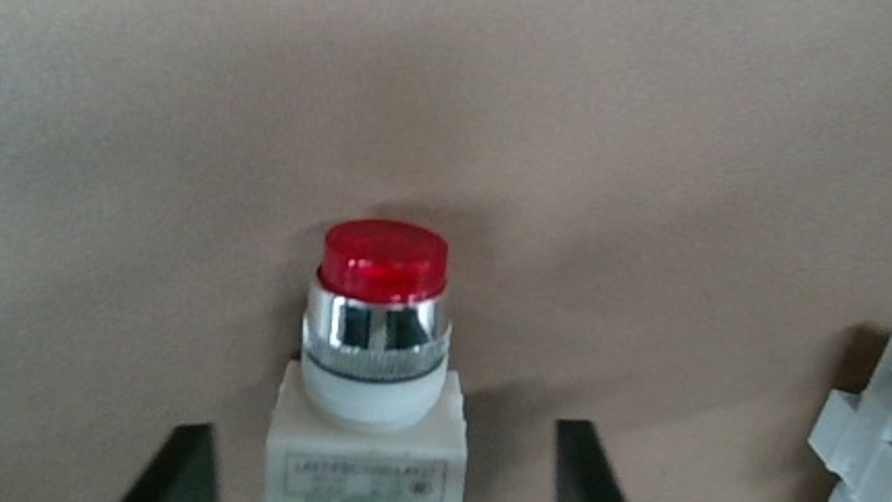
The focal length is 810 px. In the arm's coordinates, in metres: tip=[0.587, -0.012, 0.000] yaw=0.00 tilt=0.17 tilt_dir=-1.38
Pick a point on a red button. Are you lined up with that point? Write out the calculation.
Red button: at (368, 447)
Going straight down, the gripper lands at: (387, 458)
Offset right in the image ≈ -0.002 m
Offset up in the image ≈ 0.014 m
Image right, in the arm's axes = (cos(yaw), sin(yaw)) = (cos(0.00), sin(0.00)) = (1.000, 0.000)
Image up, in the arm's axes = (-sin(yaw), cos(yaw)) = (0.000, 1.000)
Move = offset right * image right + offset up * image up = -0.002 * (1.000, 0.000) + 0.014 * (0.000, 1.000) = (-0.002, 0.014) m
Goal = tip + move = (0.587, -0.012) + (-0.002, 0.014) = (0.585, 0.002) m
Length of the move = sqrt((-0.002)^2 + 0.014^2) = 0.014 m
Lined up (within 0.02 m)? 0.014 < 0.02, so yes
